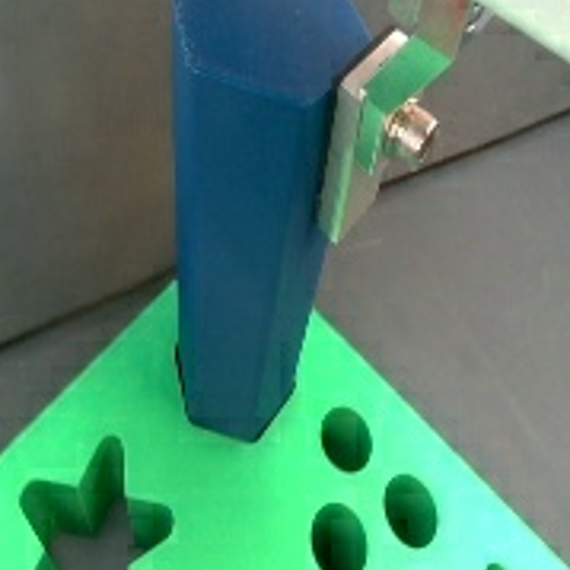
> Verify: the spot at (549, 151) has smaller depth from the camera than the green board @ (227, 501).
no
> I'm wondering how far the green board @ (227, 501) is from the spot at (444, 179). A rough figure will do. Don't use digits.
twenty-six centimetres
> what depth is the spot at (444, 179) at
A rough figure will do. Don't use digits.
thirty-seven centimetres
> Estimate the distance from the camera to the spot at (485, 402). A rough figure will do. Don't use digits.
twenty-nine centimetres
